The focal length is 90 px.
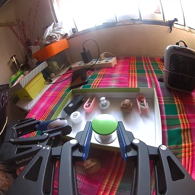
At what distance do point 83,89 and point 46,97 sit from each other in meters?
0.227

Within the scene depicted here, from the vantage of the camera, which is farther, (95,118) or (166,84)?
(166,84)

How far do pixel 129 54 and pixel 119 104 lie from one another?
1.338 feet

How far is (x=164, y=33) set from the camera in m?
0.309

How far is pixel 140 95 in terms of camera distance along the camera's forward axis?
0.208 metres

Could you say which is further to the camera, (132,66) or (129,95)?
(132,66)

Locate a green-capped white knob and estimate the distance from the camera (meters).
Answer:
(105,124), 0.112 meters

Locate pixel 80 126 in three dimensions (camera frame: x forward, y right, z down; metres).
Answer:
(0.214, -0.041, 0.070)

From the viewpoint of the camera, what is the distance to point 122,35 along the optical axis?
1.420ft

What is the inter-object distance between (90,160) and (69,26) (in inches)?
29.84

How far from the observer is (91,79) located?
373 mm

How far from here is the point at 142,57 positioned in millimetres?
432

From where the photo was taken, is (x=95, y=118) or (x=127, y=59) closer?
(x=95, y=118)

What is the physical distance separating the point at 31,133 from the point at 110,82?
333 millimetres

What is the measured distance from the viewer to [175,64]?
161mm

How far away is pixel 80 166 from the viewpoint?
0.141 meters

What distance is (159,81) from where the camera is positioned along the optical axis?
0.850 feet

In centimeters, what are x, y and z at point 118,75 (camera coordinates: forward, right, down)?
(33.5, 7.8, -8.4)
